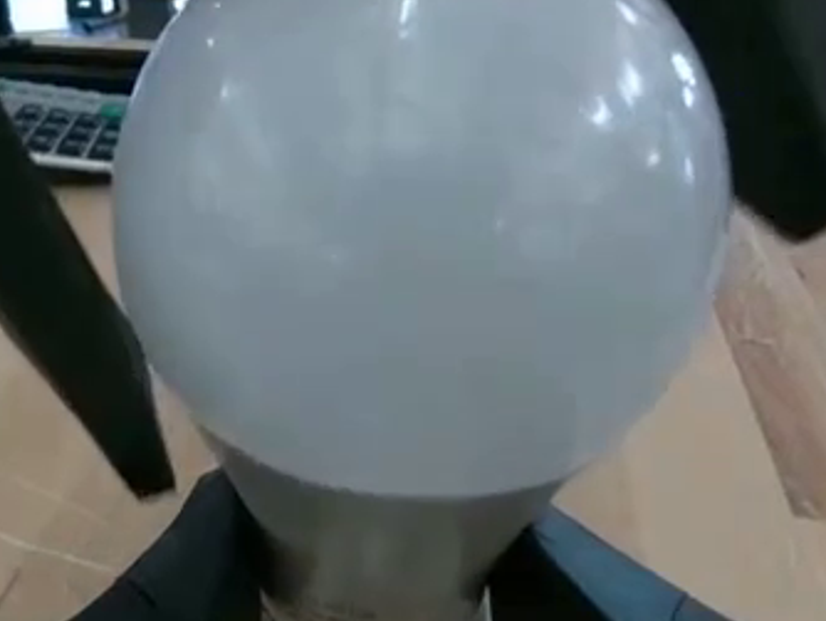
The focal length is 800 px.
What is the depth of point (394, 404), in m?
0.060
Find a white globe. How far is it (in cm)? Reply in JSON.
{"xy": [424, 199], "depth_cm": 5.6}
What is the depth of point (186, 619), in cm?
6.8
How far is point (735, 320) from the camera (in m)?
0.297
